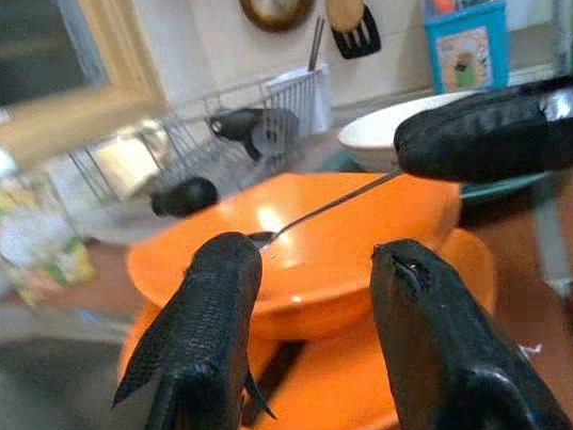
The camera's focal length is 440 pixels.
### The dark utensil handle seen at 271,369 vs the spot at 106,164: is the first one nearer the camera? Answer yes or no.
yes

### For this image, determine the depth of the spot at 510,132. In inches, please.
6.2 in

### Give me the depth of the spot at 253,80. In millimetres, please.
862 mm

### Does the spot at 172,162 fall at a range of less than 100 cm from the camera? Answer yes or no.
yes

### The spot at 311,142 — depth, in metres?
0.670 m

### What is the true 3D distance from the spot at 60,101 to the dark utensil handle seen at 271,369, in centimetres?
58.8 cm

